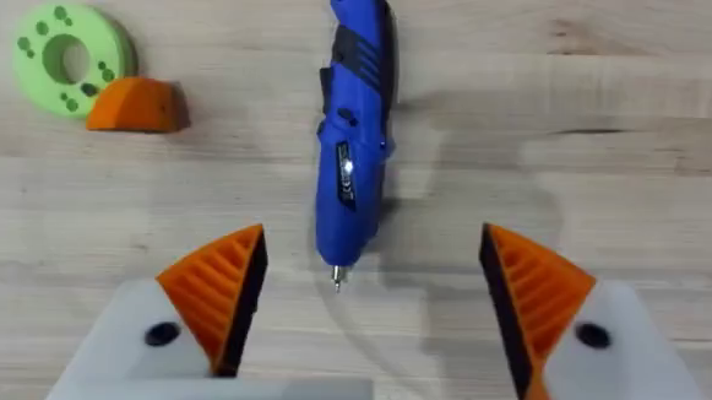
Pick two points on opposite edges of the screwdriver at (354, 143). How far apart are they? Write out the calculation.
Physical size ≈ 5.3 cm
Edge pixels: (319, 143), (390, 145)
Size in pixels = √((390 - 319)² + (145 - 143)²) = 71 px
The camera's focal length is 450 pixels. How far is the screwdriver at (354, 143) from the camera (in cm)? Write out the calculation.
Depth = focal length · physical size / size in pixels = 450 · 5.3 / 71 = 33.6 cm
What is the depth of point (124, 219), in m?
0.39
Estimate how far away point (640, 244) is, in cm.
36.9
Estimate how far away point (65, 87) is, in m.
0.35
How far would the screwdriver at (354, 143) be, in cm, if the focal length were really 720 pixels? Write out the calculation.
Depth = focal length · physical size / size in pixels = 720 · 5.3 / 71 = 53.7 cm
